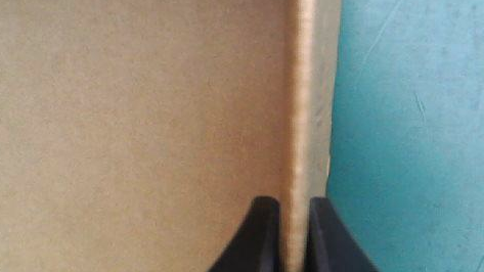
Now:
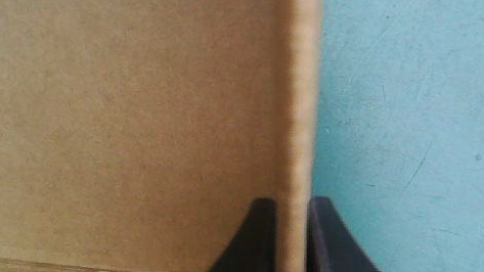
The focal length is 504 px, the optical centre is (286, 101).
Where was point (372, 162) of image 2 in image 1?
[413, 226]
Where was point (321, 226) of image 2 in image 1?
on the gripper
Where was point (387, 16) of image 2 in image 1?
out of view
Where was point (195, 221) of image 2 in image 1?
out of view
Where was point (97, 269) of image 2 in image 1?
out of view
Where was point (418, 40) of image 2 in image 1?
out of view
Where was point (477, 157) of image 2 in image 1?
out of view
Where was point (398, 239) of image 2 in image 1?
out of view
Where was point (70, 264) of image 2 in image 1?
out of view
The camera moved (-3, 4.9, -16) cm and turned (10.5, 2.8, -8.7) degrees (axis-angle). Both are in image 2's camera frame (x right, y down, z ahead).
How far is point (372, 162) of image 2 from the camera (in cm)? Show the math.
Same point in image 1: (413, 226)
Lens distortion: small
With the camera's turn undone = (413, 226) rotated by (-10.5, -2.8, 8.7) degrees = (366, 345)
Disparity in y = 345 - 162 = 183 px
Pixels from centre = 345 - 101 = 244 px
Depth = (focal length × move down - pixels from centre × move ahead) / disparity = (504 × 4.9 - 244 × (-16)) / 183 = (2469.6 - (-3904)) / 183 = 6373.6 / 183 = 34.8 cm
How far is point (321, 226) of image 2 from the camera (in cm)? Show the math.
Same point in image 1: it moves with the camera, so can't triangulate
Depth ≈ 10.4 cm
